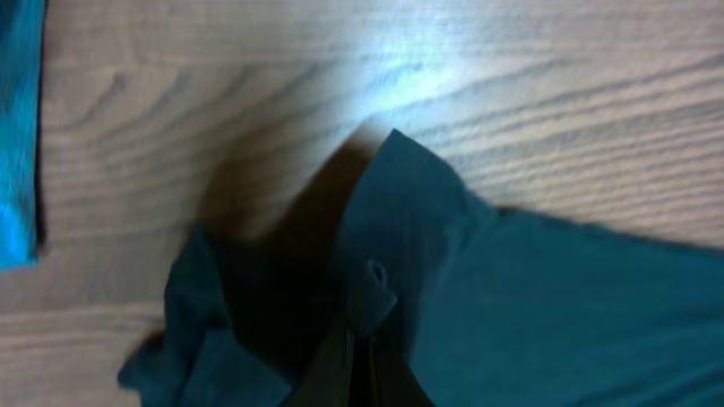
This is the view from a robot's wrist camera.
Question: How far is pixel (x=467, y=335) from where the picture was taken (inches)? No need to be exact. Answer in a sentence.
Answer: The depth is 9 in.

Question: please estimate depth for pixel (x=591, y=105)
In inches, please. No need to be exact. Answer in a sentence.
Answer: That's 8 in.

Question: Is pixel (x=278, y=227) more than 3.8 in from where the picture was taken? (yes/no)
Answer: yes

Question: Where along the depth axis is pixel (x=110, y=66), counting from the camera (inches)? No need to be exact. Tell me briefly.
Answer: 7 in or so.

